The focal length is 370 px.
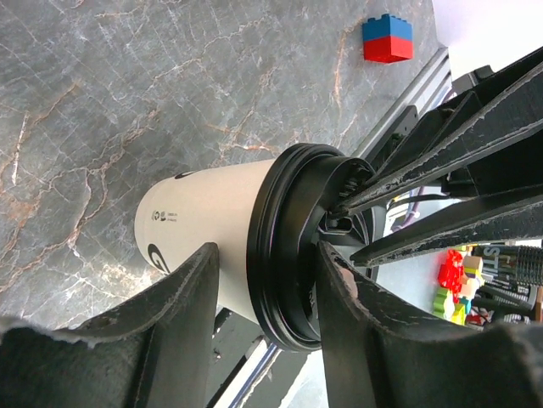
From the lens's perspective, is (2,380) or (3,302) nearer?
(2,380)

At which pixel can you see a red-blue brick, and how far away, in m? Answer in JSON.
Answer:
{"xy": [389, 40], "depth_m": 0.389}

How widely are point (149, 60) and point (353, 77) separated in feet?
0.81

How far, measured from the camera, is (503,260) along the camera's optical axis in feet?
2.70

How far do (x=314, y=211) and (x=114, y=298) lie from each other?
0.446 feet

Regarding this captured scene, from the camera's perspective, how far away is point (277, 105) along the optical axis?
0.989ft

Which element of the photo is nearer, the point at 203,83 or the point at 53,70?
the point at 53,70

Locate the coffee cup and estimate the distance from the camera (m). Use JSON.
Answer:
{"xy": [202, 213], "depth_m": 0.160}

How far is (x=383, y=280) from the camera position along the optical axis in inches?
19.07

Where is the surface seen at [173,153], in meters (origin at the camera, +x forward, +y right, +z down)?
(0.229, -0.061, -0.032)

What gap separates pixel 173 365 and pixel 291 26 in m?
0.30

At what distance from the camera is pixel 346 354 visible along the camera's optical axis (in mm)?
83

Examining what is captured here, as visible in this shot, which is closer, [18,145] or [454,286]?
[18,145]

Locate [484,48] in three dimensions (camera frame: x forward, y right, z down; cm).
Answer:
(61.4, 35.9, -26.1)

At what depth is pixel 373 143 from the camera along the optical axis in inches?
17.34

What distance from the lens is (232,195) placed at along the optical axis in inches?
5.92

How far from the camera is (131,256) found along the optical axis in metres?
0.21

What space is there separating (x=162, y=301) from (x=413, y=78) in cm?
54.0

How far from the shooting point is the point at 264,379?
0.996 ft
